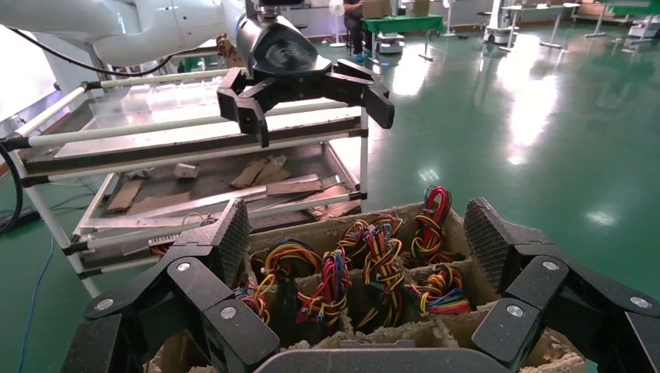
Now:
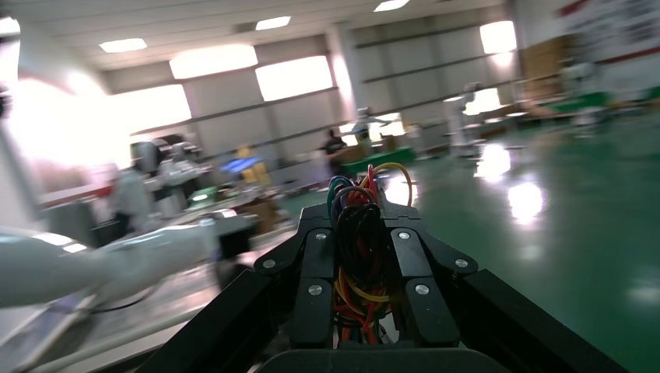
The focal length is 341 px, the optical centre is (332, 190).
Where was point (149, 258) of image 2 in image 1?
[157, 22]
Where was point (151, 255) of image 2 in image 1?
[159, 19]
